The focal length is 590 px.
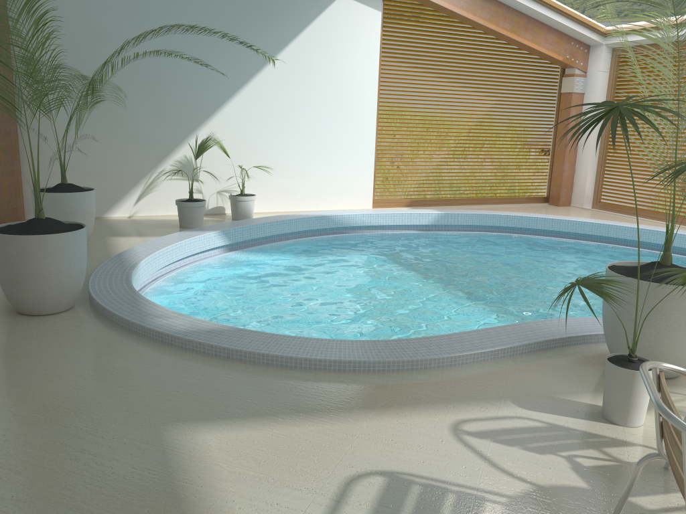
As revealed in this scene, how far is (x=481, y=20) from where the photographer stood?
10.1 meters

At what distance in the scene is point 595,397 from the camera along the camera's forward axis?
347 cm

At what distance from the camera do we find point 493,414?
321 cm

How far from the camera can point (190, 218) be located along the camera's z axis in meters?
8.10

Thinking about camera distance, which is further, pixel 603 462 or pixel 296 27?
pixel 296 27

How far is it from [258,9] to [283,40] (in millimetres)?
573

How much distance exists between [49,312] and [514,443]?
3478 millimetres

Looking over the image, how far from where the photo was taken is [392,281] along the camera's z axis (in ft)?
22.3

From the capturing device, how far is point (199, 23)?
8613 millimetres

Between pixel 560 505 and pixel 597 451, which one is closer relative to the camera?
pixel 560 505

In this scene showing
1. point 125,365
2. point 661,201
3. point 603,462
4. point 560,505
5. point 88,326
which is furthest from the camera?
point 661,201

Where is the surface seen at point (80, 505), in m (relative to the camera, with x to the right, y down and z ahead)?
(-1.04, 0.98, 2.35)

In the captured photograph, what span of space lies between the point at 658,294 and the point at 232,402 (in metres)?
2.56

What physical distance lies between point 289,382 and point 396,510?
1277 mm

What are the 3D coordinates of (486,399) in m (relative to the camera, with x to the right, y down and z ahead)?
(0.82, 0.81, 3.39)

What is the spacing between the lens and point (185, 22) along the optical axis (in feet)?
28.0

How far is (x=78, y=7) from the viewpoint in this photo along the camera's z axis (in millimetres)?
7947

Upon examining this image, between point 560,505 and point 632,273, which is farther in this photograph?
point 632,273

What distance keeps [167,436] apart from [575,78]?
35.3 ft

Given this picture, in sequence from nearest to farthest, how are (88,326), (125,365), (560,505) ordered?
1. (560,505)
2. (125,365)
3. (88,326)

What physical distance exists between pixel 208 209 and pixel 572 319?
6.18 m

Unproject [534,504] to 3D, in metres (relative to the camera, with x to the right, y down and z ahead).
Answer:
(0.79, 1.03, 2.46)

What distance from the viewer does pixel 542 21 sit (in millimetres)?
10594
